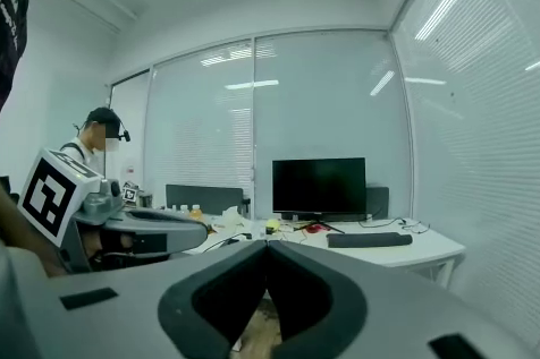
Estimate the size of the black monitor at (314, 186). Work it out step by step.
True size: about 61.6 cm
Opposite edges: (273, 187), (365, 185)
Apparent size = sqrt((365 - 273)^2 + (187 - 185)^2) = 92 px
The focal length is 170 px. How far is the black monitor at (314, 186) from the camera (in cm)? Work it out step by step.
Depth = focal length * true size / apparent size = 170 * 61.6 / 92 = 113.8 cm
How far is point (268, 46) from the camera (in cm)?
137.8
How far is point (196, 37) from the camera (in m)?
1.527
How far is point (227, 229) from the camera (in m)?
1.041
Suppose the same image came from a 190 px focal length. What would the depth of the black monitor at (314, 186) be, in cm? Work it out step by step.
Depth = focal length * true size / apparent size = 190 * 61.6 / 92 = 127.2 cm
